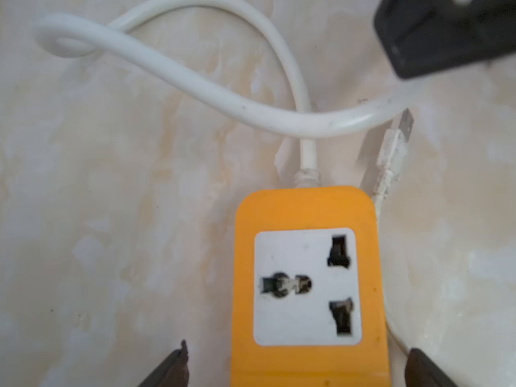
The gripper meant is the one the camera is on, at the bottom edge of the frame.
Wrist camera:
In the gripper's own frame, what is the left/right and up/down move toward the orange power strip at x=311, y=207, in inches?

Right 0.2 inches, up 1.9 inches.

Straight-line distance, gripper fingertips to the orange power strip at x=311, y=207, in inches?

2.1 inches.

